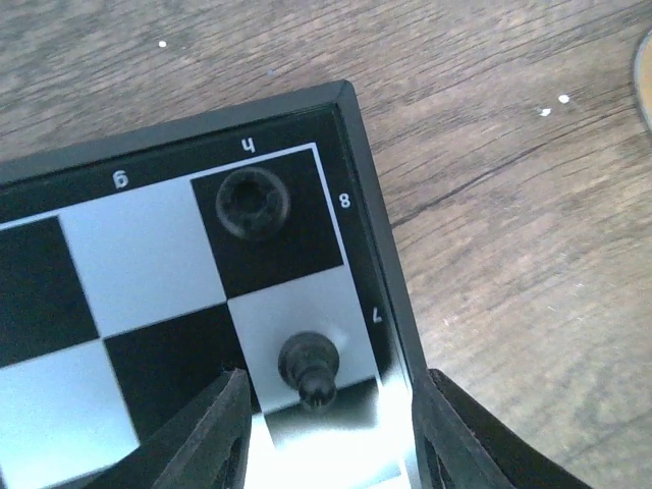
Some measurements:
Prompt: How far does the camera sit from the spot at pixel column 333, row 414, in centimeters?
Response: Roughly 11 centimeters.

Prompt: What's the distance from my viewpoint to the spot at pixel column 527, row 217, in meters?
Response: Somewhere near 0.13 meters.

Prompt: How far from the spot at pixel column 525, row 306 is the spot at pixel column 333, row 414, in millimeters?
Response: My estimate is 73 millimeters.

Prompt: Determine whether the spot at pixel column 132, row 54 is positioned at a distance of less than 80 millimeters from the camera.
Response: No.

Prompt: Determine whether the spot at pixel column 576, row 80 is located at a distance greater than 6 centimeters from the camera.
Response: Yes.

